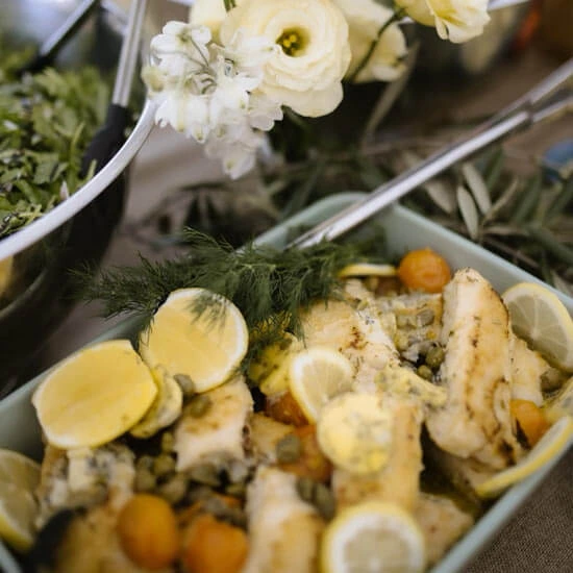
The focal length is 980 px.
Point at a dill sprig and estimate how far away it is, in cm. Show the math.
Pixel: (232, 279)
Edges: (80, 290), (380, 244)
Size in the image = √((380 - 80)² + (290 - 244)²) = 304 px
Actual size ≈ 15.9 cm
Distance = focal length × actual size / size in the image = 980 × 15.9 / 304 = 51.3 cm
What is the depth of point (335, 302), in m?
0.521
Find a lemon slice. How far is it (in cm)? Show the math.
Pixel: (94, 396)
Edges: (42, 428), (145, 365)
Size in the image = √((145 - 42)² + (428 - 365)²) = 121 px
Actual size ≈ 5.7 cm
Distance = focal length × actual size / size in the image = 980 × 5.7 / 121 = 46.2 cm
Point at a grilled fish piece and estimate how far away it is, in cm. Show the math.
Pixel: (476, 375)
Edges: (470, 269), (478, 461)
Size in the image = √((478 - 470)² + (461 - 269)²) = 192 px
Actual size ≈ 9.1 cm
Distance = focal length × actual size / size in the image = 980 × 9.1 / 192 = 46.4 cm
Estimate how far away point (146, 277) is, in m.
0.512
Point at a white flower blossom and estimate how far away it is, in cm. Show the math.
Pixel: (213, 91)
Edges: (165, 26), (256, 151)
Size in the image = √((256 - 165)² + (151 - 26)²) = 155 px
Actual size ≈ 7.6 cm
Distance = focal length × actual size / size in the image = 980 × 7.6 / 155 = 48.1 cm
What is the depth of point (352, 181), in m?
0.671
